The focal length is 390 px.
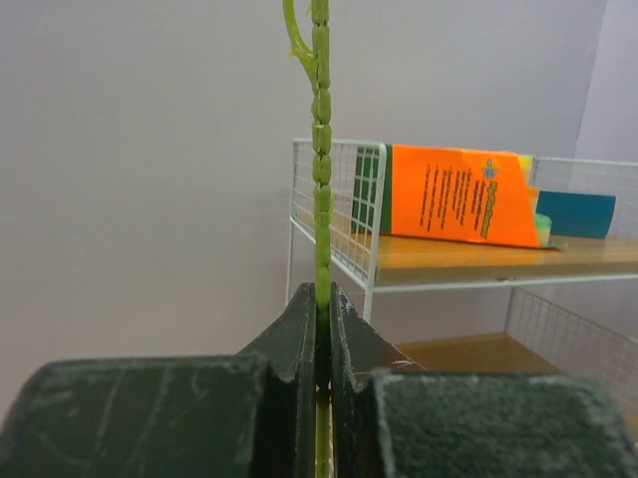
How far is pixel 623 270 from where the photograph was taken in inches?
10.74

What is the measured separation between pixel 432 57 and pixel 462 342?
33.9cm

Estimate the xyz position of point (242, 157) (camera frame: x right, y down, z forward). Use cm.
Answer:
(-8.7, -9.0, 40.2)

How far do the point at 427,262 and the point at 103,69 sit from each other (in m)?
0.334

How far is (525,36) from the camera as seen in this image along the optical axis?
459mm

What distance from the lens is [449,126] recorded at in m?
0.461

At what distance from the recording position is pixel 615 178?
17.44 inches

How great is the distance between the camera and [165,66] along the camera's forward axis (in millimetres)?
364

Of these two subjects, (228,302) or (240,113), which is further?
(228,302)

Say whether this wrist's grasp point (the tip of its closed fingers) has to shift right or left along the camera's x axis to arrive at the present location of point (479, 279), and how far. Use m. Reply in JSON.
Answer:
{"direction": "right", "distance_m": 0.095}

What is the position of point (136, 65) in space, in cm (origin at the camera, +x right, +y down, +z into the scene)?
(-17.6, -16.6, 35.7)

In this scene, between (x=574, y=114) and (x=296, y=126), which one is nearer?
(x=296, y=126)

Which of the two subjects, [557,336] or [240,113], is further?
[557,336]

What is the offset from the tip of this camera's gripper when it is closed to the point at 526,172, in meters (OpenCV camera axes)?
(0.143, -0.069, 0.126)

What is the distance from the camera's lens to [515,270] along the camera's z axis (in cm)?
24.5

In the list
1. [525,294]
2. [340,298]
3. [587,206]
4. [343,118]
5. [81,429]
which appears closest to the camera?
[81,429]

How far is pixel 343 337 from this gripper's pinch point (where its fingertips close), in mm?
59

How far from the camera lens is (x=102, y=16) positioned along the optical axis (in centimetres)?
34.2

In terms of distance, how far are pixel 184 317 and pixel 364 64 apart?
0.334 metres

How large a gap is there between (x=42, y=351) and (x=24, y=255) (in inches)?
3.93

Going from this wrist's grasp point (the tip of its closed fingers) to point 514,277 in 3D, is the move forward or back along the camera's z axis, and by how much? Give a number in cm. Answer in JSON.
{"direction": "forward", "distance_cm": 9.7}

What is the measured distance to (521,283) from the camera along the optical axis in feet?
0.816

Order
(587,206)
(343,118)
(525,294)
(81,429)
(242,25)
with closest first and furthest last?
(81,429) → (587,206) → (242,25) → (343,118) → (525,294)

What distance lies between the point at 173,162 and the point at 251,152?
0.252ft

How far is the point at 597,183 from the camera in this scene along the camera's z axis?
457 mm

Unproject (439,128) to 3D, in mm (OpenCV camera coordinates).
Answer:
(131, -136, 458)

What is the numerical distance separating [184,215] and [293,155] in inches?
5.00
